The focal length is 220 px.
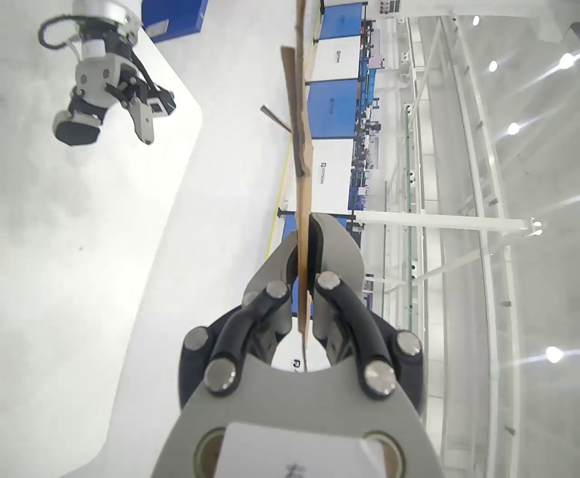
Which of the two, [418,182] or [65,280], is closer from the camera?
[65,280]

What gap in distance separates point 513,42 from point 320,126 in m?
3.795

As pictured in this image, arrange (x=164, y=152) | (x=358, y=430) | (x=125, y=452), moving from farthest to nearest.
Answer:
(x=125, y=452)
(x=164, y=152)
(x=358, y=430)

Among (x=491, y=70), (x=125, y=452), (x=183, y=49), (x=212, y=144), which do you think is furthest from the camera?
(x=491, y=70)

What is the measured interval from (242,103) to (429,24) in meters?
5.966

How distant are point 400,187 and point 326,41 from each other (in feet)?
12.072

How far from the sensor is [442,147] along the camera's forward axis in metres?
4.740

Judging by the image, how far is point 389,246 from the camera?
4.839 metres

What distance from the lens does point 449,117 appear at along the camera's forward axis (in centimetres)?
479.7

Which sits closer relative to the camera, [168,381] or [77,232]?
[77,232]

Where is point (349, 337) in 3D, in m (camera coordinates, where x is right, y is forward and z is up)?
(0.017, 0.071, -0.036)

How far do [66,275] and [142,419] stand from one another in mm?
1642

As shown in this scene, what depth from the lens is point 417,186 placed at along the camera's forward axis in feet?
15.374

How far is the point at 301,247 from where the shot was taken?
106 millimetres

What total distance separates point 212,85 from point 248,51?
91.8cm

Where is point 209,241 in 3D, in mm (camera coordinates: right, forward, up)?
(-808, 1988, -115)

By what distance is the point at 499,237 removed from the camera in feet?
11.498

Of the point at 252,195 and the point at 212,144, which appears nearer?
the point at 212,144

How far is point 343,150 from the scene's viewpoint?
392.6 cm

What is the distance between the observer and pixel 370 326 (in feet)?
0.233

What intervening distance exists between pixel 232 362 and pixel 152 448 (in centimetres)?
228.2

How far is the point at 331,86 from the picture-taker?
439.2 cm

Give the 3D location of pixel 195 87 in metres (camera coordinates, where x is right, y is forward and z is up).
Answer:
(-0.811, 1.664, 1.134)
